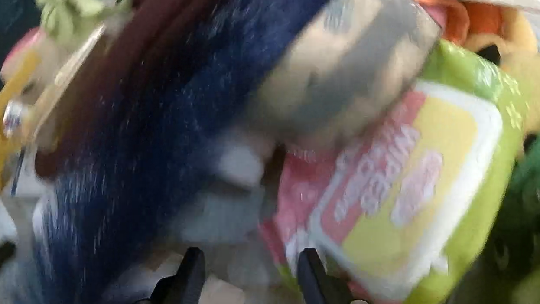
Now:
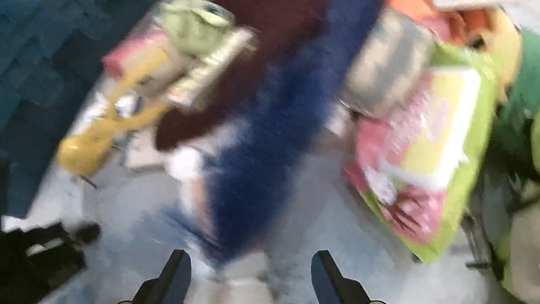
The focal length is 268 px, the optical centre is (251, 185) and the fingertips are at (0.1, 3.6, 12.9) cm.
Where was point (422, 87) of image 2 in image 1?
[400, 115]
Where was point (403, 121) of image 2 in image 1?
[358, 168]
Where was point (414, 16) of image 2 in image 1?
out of view
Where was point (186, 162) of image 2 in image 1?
[43, 204]
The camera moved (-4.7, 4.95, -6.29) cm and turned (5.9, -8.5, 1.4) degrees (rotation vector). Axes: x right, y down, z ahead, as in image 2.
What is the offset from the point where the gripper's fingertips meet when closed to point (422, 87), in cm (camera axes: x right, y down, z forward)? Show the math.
Match in image 1: (400, 115)
Lens distortion: too large to triangulate
Depth ≈ 15.4 cm
Right of the camera ≈ 12.2 cm
Down from the camera ≈ -7.0 cm
Offset = (right, down, depth) - fingertips = (12.2, -7.0, 15.4) - (0.1, 3.6, 12.9) = (12.1, -10.6, 2.5) cm
Between the fingers? no
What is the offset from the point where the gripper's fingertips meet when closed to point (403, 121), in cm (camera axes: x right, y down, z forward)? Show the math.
Match in image 1: (358, 168)
Lens distortion: too large to triangulate
Depth ≈ 16.7 cm
Right of the camera ≈ 10.9 cm
Down from the camera ≈ -4.6 cm
Offset = (right, down, depth) - fingertips = (10.9, -4.6, 16.7) - (0.1, 3.6, 12.9) = (10.8, -8.2, 3.8) cm
Between the fingers? no
